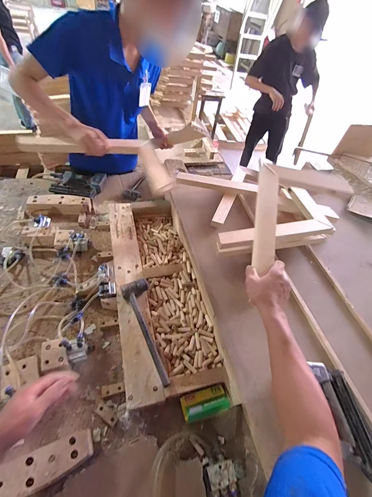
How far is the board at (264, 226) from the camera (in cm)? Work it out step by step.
Edges: (267, 164), (261, 276)
Actual span ≈ 31.1 cm
Apparent span = √((267 - 261)² + (276 - 164)²) = 112 px
Focal length ≈ 240 px
Depth = focal length × actual span / apparent span = 240 × 31.1 / 112 = 66.6 cm
